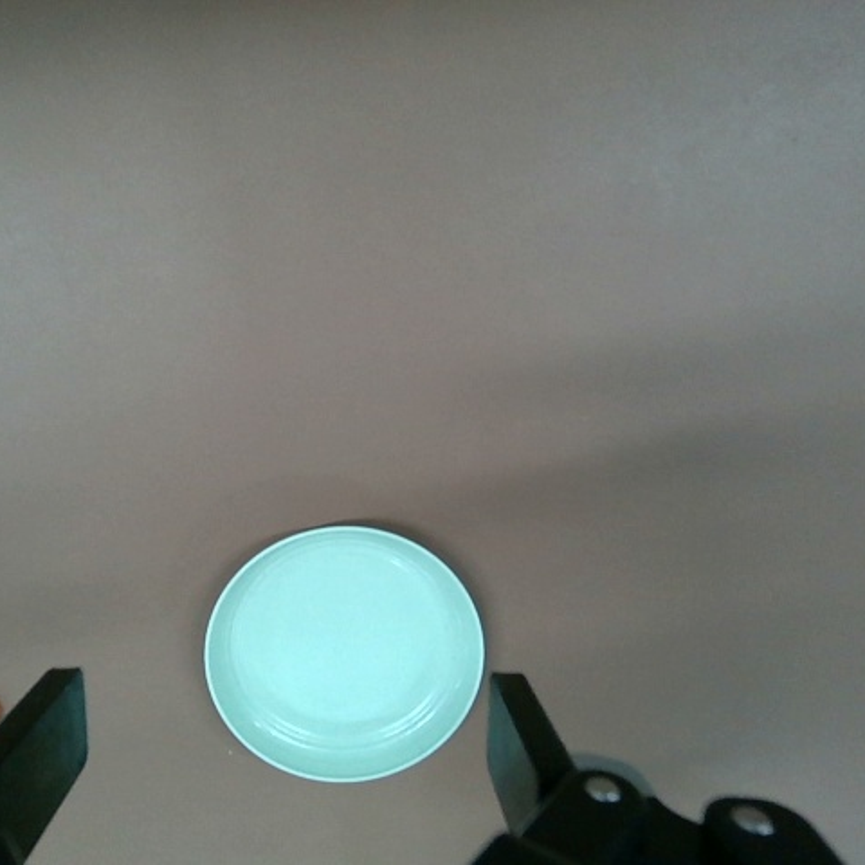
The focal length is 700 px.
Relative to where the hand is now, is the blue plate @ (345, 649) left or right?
My answer: right.
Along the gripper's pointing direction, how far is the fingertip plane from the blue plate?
33.8 centimeters.
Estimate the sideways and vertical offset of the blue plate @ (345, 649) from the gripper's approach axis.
Move the gripper 1.8 centimeters right and 13.9 centimeters down.
